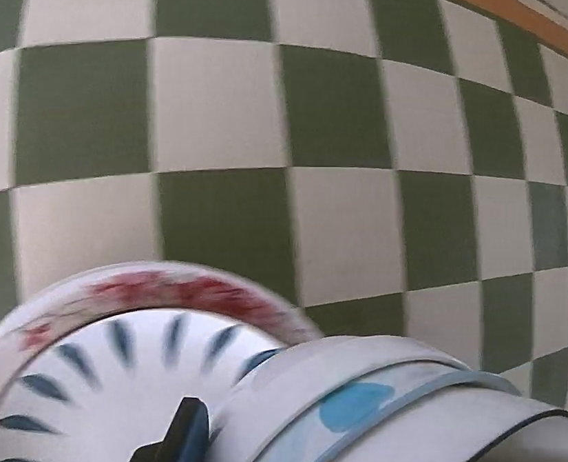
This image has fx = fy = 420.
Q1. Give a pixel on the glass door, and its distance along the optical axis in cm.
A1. I can't see the glass door here.

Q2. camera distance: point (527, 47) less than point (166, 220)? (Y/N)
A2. N

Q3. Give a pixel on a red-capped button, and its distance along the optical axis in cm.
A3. I'd need a view that shows the red-capped button, and this one doesn't.

